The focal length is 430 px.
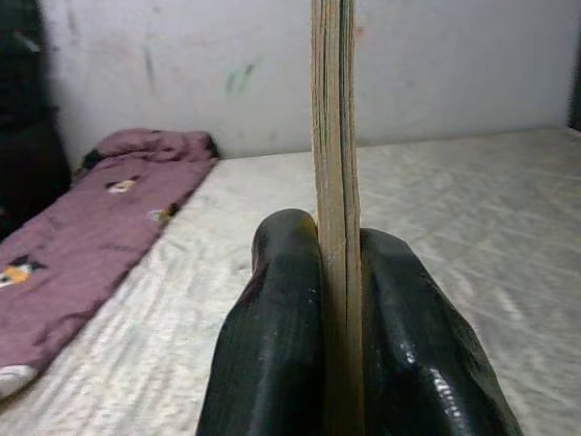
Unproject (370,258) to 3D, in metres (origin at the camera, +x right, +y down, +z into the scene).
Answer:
(0.014, 0.007, 0.075)

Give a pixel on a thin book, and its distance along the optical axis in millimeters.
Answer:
(333, 118), 80 millimeters

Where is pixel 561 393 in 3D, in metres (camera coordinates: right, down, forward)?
(0.347, 0.225, 0.535)

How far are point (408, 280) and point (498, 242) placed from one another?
89.4cm

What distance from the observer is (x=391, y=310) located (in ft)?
0.211

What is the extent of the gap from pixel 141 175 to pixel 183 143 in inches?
7.06

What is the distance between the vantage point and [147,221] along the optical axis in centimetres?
109.7

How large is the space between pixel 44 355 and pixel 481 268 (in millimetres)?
774

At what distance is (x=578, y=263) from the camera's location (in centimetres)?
77.2

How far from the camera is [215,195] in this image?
4.182ft

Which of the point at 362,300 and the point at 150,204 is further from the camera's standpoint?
the point at 150,204

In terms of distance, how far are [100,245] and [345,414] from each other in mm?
1054

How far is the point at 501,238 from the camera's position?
0.873 metres

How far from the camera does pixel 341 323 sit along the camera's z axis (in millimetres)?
75

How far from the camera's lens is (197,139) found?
4.810ft

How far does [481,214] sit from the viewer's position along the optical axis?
972mm

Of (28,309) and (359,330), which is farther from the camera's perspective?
(28,309)

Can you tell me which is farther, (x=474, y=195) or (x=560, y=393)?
(x=474, y=195)
